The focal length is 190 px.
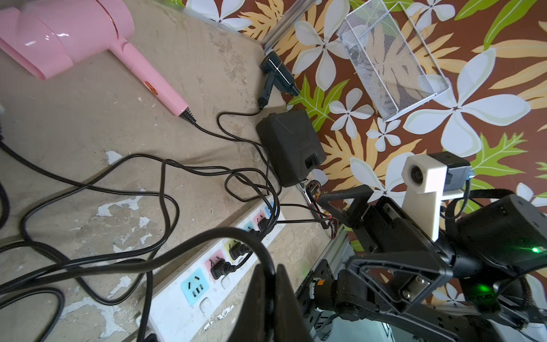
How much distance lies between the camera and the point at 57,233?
0.729 ft

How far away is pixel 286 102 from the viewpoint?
77.8cm

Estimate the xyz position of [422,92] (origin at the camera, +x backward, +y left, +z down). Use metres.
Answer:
(-0.519, -0.408, -0.192)

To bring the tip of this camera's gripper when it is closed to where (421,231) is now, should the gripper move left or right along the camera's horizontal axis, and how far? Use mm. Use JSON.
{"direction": "right", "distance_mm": 169}

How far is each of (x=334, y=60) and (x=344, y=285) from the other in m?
0.632

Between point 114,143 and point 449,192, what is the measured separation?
435mm

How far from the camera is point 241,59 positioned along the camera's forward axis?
60.0 centimetres

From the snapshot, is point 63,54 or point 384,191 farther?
point 384,191

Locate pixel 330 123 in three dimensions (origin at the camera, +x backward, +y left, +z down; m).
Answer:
(-0.703, -0.214, -0.153)

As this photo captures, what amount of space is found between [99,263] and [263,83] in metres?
0.586

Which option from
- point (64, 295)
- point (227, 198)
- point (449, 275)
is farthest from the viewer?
point (227, 198)

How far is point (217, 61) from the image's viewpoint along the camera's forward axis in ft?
1.702

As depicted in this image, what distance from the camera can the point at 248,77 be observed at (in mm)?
597

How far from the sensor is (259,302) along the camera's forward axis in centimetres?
6.9

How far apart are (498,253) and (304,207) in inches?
15.88

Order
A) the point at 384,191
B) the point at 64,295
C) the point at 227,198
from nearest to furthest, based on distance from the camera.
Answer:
1. the point at 64,295
2. the point at 227,198
3. the point at 384,191

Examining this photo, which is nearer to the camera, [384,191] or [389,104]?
[389,104]

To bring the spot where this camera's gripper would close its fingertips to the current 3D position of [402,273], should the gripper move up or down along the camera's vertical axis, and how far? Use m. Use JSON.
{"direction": "down", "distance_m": 0.048}

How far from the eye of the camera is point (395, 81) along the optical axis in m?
0.552

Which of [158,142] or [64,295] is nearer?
[64,295]

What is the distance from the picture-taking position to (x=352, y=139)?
2.178 feet

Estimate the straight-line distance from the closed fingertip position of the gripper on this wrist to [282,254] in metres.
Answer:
0.405

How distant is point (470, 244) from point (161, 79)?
19.66 inches

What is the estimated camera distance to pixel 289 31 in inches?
28.79

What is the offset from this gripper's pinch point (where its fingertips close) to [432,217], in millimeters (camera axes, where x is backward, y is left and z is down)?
(-109, -171, -1)

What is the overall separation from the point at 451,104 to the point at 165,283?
2.337 feet

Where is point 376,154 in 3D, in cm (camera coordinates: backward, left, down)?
(-62.5, -34.2, -4.2)
